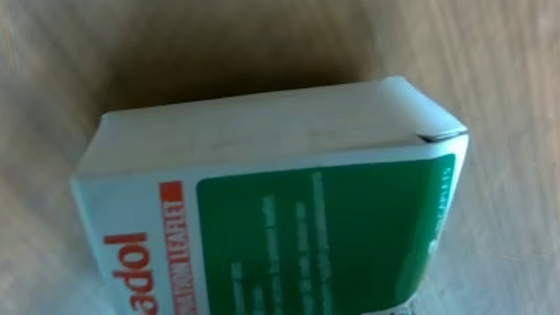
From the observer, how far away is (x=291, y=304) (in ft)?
0.210

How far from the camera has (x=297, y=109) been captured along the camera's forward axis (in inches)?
2.68

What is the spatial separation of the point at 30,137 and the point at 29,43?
16mm

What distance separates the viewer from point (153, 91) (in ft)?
0.261

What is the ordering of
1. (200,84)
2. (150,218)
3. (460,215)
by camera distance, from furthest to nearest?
(460,215) → (200,84) → (150,218)

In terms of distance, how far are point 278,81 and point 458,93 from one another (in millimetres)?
37

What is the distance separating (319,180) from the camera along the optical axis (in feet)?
0.188

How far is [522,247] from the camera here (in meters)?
0.114

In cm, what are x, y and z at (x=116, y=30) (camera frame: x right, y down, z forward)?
(-2.7, -2.1, 7.4)

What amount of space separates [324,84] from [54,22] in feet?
0.152

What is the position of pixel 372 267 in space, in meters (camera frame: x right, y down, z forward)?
(0.012, 0.015, 0.063)

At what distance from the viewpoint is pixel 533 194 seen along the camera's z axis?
0.354ft

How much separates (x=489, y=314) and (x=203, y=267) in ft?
0.310

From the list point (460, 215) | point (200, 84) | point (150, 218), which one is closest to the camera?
point (150, 218)

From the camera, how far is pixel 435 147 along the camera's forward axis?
57mm

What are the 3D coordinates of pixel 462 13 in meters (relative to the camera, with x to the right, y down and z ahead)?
(0.034, -0.027, 0.085)

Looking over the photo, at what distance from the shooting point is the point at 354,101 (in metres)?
0.069

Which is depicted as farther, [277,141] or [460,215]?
[460,215]

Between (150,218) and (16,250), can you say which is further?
(16,250)

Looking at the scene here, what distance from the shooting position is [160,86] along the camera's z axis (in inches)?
3.13

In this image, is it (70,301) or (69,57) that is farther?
(70,301)

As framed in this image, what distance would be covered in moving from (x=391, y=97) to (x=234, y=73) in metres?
0.028
